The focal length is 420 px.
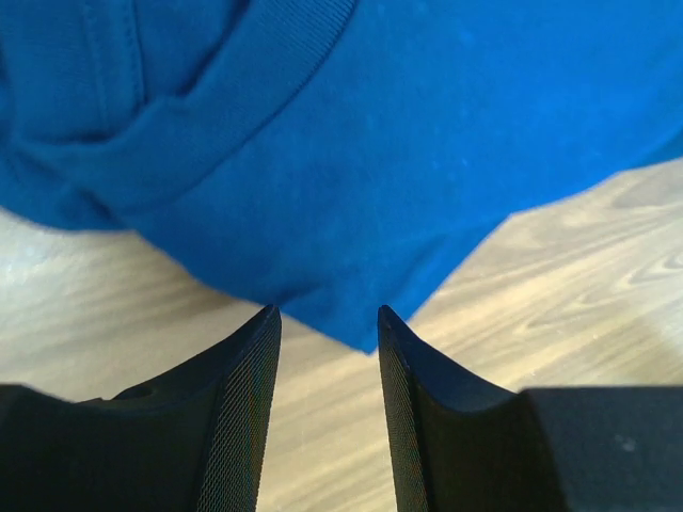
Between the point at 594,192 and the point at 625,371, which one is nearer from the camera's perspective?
the point at 594,192

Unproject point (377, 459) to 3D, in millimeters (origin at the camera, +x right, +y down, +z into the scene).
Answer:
(19, 117, 245)

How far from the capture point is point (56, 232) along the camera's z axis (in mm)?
123

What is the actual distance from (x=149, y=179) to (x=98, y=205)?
0.02 meters

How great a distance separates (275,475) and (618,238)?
23.9 centimetres

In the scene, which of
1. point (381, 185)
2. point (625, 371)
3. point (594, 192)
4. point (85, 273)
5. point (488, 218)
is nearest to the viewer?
point (85, 273)

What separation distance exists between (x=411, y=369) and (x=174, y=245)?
0.288 feet

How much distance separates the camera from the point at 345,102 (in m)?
0.14

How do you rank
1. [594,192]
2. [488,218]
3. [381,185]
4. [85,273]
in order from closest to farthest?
[85,273] < [381,185] < [488,218] < [594,192]

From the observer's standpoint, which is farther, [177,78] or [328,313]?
[328,313]

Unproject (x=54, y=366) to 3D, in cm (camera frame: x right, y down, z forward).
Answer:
(-9.8, 3.6, 14.0)

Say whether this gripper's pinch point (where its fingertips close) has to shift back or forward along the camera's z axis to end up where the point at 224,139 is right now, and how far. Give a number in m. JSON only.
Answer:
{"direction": "back", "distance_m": 0.020}

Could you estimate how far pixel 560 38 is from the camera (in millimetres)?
167

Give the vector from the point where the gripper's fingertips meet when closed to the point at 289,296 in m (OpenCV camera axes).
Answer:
(-0.015, -0.005, 0.018)

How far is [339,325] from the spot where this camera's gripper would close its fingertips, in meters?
0.04

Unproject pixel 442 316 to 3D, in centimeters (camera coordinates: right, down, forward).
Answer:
(5.0, 2.8, 21.3)

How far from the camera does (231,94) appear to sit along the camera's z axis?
4.83 inches

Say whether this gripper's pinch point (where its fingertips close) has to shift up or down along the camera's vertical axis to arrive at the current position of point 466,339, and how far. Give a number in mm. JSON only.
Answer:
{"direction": "down", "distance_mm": 25}

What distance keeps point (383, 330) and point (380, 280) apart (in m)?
0.06

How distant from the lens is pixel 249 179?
0.452 ft

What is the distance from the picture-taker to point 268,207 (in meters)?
0.14

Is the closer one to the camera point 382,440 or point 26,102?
point 26,102

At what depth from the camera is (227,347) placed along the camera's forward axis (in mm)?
103

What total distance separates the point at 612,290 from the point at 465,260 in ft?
0.46

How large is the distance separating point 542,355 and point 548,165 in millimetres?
136

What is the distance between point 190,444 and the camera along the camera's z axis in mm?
62

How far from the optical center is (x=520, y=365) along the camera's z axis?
26.6 centimetres
